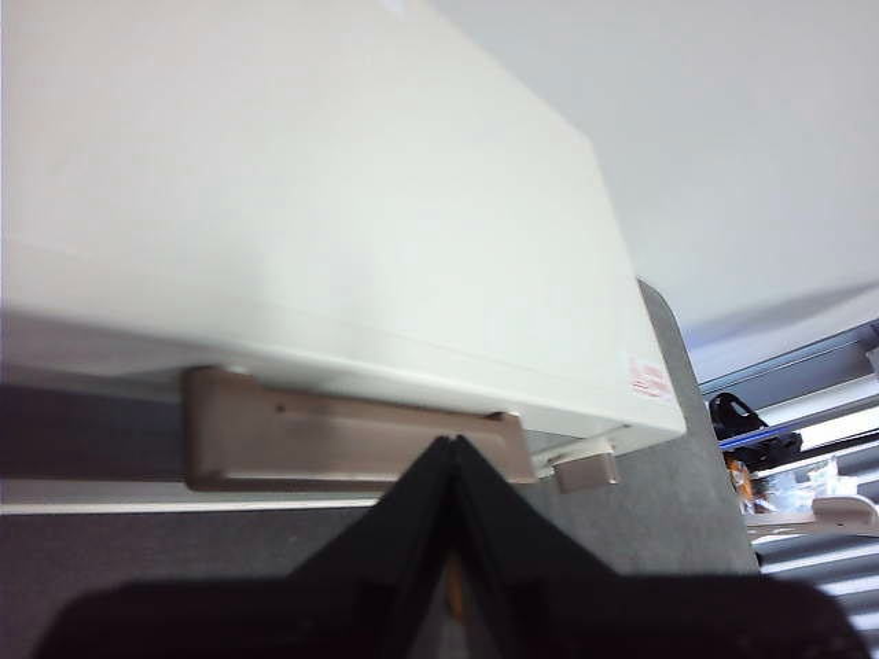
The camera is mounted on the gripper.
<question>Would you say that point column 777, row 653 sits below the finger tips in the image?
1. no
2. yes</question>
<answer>2. yes</answer>
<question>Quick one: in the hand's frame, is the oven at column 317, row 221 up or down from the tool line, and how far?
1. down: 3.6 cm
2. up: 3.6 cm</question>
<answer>2. up: 3.6 cm</answer>
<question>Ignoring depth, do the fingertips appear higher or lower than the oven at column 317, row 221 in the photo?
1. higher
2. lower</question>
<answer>2. lower</answer>
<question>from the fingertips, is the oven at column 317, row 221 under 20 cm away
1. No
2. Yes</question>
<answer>2. Yes</answer>
